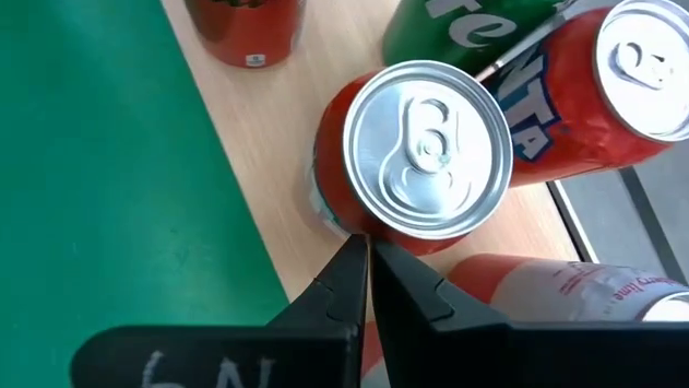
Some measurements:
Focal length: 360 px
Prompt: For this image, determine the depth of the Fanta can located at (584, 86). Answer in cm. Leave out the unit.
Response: 12.8

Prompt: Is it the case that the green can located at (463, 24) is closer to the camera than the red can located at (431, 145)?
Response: No

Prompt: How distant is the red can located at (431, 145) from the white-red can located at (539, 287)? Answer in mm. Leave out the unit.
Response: 87

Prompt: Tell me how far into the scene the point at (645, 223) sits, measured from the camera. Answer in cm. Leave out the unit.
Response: 137.3

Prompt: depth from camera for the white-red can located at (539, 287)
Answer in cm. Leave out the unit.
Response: 15.1

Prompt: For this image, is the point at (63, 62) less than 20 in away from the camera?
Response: Yes

